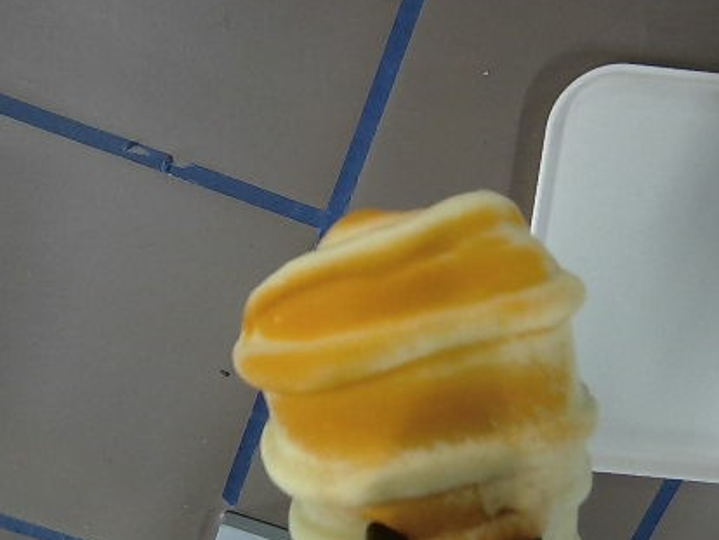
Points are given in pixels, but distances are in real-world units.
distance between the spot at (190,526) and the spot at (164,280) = 154 mm
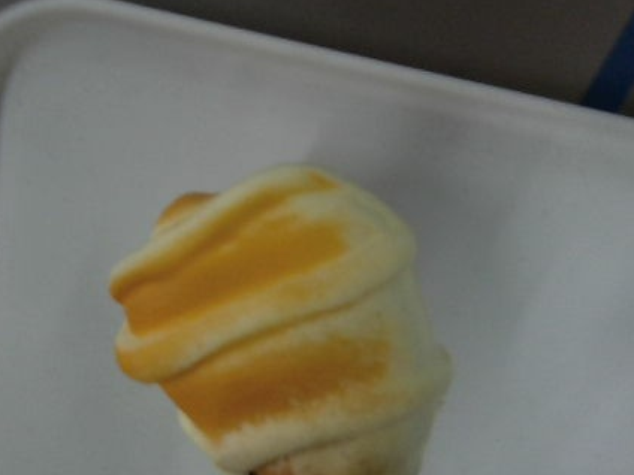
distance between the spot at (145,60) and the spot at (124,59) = 5 mm
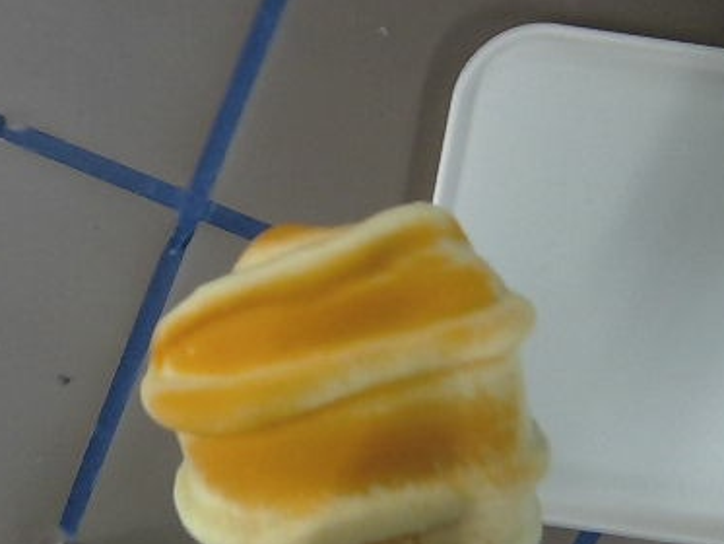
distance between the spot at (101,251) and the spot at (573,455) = 235 mm
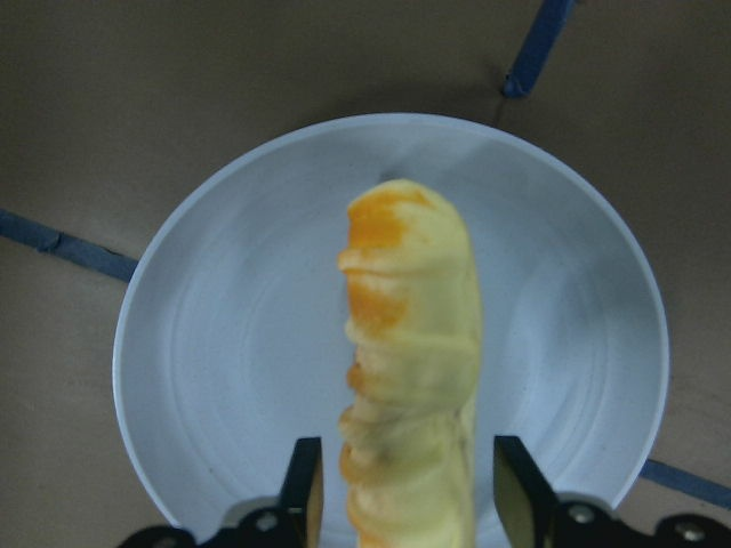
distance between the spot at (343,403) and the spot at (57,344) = 118 mm
